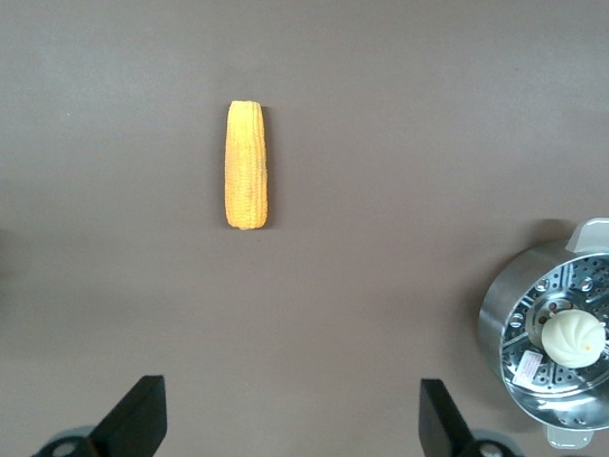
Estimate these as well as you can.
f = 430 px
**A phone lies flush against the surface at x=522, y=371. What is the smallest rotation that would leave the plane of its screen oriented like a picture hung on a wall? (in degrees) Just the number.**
87

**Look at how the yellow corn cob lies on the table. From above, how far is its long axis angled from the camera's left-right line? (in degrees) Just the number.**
88

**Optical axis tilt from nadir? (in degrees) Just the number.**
11

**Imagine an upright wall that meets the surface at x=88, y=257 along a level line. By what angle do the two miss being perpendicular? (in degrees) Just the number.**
0

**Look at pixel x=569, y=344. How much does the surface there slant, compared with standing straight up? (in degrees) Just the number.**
68

